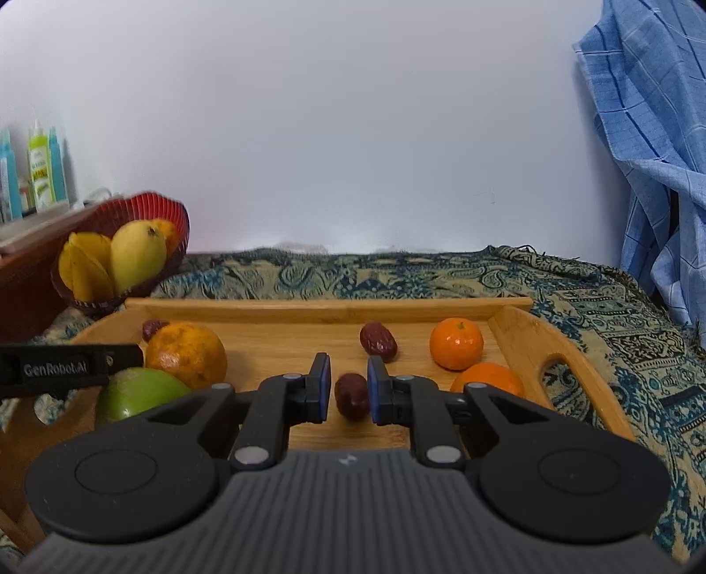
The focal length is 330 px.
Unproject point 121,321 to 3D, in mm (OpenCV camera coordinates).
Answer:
(-203, 35, 239)

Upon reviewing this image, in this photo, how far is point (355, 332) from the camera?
254 millimetres

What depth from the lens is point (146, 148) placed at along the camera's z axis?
507 mm

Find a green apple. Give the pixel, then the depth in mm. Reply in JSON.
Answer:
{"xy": [133, 393], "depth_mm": 112}

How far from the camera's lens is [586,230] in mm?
509

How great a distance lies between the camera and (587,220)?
1.645 feet

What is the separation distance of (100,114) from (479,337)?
0.77 metres

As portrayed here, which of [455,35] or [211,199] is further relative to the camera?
[211,199]

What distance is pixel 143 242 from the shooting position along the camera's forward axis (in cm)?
31.6

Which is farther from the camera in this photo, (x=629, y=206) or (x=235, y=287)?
(x=629, y=206)

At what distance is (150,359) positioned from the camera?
167 millimetres

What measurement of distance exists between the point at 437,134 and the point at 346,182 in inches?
6.58

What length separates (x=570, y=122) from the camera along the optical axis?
0.43 metres

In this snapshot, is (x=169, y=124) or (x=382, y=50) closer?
(x=382, y=50)

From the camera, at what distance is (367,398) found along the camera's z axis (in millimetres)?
172

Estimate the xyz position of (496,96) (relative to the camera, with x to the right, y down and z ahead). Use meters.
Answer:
(0.237, -0.301, 0.435)

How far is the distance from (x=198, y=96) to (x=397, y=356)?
537 millimetres

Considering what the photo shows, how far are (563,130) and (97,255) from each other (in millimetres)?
715
